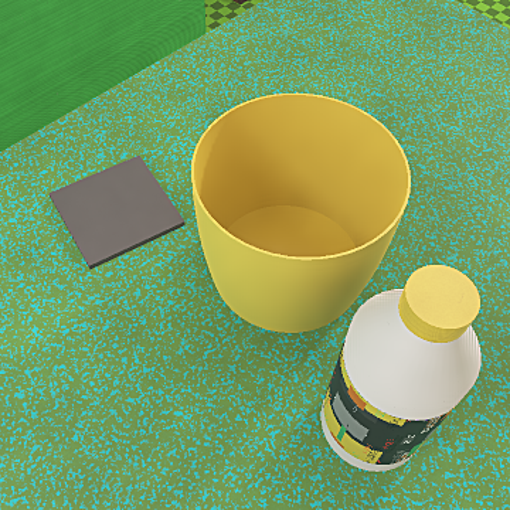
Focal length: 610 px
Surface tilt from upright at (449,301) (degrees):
90
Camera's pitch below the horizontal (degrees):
56
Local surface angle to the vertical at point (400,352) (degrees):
30
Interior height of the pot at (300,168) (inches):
4
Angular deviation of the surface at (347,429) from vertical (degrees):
0
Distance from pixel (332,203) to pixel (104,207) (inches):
7
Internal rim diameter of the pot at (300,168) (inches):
5
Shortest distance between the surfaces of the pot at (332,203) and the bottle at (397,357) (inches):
1
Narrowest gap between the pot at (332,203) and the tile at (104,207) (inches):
1
